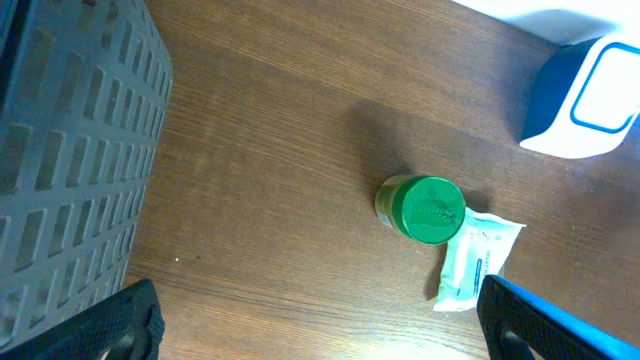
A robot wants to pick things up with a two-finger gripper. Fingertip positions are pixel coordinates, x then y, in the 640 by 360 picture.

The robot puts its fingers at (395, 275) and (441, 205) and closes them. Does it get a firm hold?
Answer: No

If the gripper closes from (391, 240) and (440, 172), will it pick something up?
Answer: Yes

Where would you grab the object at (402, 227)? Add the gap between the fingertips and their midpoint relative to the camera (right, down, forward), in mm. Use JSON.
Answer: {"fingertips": [[410, 247], [427, 167]], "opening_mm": 85, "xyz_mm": [102, 28, 338]}

